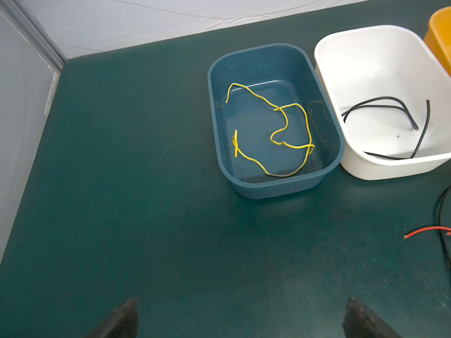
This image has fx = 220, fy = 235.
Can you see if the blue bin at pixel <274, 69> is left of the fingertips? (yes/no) No
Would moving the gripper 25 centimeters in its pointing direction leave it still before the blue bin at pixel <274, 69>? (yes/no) Yes
